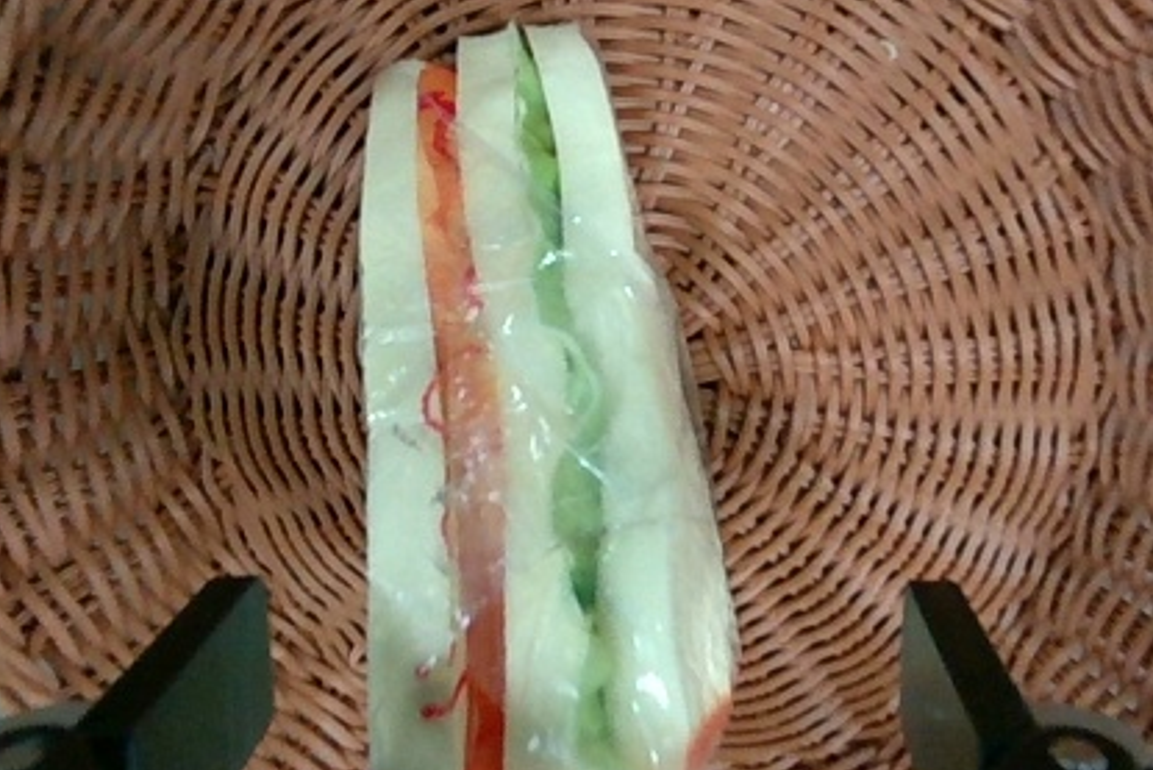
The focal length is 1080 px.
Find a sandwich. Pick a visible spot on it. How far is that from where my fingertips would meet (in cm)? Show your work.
Where the fingertips would meet: at (594, 596), depth: about 16.3 cm
Sandwich: at (532, 487), depth: about 16.2 cm
Forward = object depth - fingertip depth = 16.2 - 16.3 = -0.1 cm
Right of the fingertips: about -0.9 cm
Down from the fingertips: about -1.7 cm
Straight-line distance = sqrt(forward^2 + right^2 + down^2) = sqrt((-0.1)^2 + (-0.9)^2 + (-1.7)^2) = 1.9 cm
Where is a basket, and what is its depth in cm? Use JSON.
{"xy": [1029, 126], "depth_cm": 23.0}
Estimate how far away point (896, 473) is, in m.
0.242
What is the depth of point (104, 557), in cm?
24.3
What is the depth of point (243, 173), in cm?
24.5
